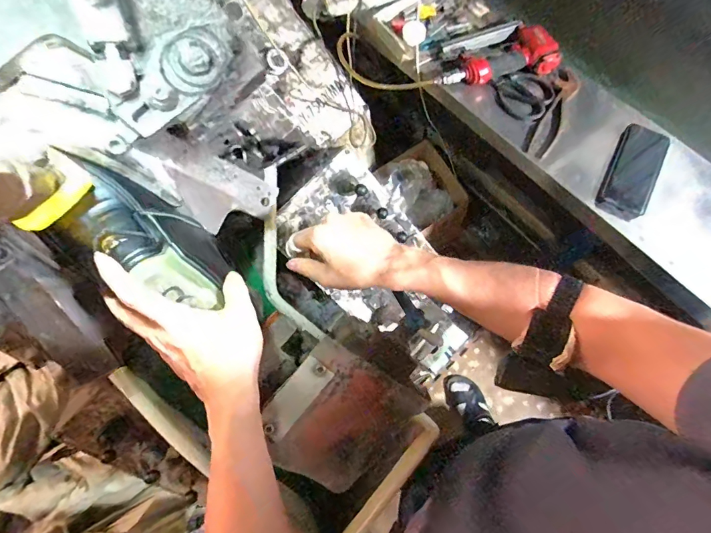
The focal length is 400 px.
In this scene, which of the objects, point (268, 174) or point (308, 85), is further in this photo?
point (308, 85)

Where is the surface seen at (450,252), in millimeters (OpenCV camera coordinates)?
(322, -46, 1332)

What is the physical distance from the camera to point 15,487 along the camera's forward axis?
140.3 centimetres

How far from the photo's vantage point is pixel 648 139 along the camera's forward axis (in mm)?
678

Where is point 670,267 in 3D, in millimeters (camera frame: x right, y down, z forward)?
(530, 2, 628)

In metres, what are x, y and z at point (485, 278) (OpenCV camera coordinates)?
(0.135, 0.013, 0.406)

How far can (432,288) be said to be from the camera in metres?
0.414

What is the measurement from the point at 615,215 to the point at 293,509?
722 mm

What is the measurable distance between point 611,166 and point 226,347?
71.4 cm

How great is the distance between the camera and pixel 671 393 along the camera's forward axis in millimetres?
308

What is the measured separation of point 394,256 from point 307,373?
0.492 feet

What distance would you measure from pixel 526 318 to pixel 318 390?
21.9 cm

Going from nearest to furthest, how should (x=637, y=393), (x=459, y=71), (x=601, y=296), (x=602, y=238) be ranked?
(x=637, y=393) < (x=601, y=296) < (x=602, y=238) < (x=459, y=71)

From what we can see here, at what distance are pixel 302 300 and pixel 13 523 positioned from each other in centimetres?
177.9

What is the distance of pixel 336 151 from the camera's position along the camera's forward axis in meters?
0.789

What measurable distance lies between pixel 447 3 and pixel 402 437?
2.835ft

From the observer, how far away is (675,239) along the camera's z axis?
0.641 m

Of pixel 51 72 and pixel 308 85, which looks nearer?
pixel 51 72

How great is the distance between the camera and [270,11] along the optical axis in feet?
2.926

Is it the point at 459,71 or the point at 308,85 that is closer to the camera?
the point at 459,71

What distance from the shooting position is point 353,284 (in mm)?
442

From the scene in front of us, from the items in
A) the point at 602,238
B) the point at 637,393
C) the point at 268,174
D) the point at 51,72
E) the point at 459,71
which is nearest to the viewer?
the point at 637,393

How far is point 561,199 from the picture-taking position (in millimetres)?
715
